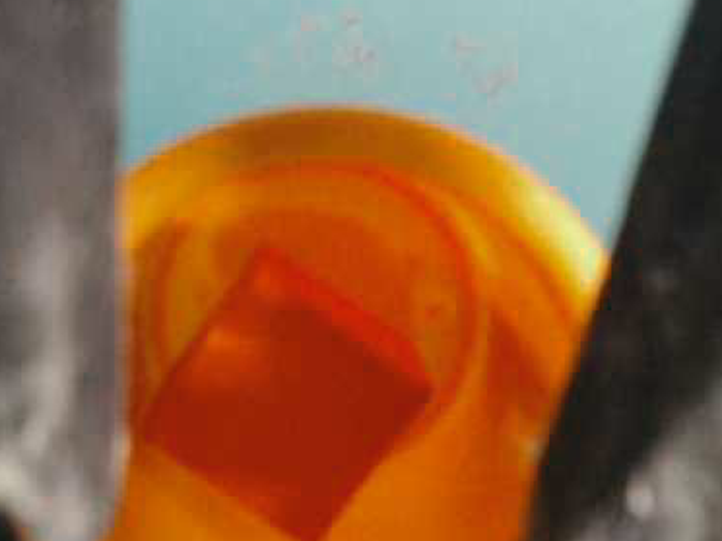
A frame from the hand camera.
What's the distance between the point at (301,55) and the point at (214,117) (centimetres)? 2.3
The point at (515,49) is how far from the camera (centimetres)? 26.5
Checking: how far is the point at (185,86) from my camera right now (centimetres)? 25.8
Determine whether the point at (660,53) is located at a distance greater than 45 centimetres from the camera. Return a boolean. false
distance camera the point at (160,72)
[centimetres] 25.7
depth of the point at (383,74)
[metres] 0.262
